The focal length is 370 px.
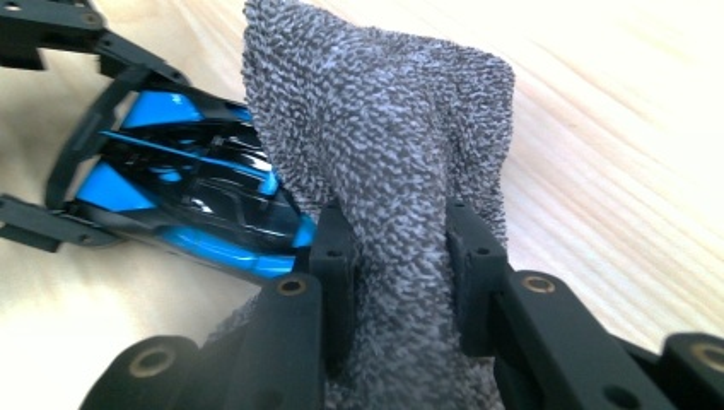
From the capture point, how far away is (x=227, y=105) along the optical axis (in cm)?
14.7

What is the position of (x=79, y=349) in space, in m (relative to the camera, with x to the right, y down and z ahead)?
(-0.111, 0.057, 0.145)

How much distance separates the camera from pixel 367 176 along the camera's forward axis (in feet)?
0.263

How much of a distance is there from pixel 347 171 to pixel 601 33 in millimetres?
159

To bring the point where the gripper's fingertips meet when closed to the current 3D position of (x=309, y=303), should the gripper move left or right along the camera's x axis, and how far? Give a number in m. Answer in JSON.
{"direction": "left", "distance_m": 0.018}

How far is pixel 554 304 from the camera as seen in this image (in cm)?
6.2

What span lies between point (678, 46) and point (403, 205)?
169mm

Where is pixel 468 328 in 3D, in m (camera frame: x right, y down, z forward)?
(0.021, 0.024, 0.073)

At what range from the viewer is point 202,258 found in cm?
12.7

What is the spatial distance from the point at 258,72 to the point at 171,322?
0.344 ft

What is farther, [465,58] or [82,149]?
[82,149]

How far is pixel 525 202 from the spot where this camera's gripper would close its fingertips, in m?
0.064

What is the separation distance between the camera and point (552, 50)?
169 millimetres

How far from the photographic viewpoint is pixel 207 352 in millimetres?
61

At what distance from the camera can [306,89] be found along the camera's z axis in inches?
3.56

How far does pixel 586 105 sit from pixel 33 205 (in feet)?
0.715

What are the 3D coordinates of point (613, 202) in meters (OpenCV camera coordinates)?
(0.096, -0.001, 0.140)

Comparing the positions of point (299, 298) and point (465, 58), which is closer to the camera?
point (299, 298)

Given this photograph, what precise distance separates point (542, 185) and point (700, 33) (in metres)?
0.105

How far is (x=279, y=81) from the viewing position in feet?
0.306

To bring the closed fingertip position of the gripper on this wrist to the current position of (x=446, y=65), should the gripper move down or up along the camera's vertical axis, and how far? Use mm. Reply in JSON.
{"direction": "up", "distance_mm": 44}

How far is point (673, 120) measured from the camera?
149 mm

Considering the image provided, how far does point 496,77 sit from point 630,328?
9.5 centimetres

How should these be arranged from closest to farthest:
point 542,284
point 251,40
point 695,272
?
point 542,284
point 251,40
point 695,272

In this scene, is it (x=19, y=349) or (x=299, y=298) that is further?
(x=19, y=349)

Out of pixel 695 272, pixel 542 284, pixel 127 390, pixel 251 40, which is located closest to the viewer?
pixel 127 390

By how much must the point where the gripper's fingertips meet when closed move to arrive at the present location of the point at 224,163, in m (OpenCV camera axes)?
(-0.056, -0.021, 0.016)
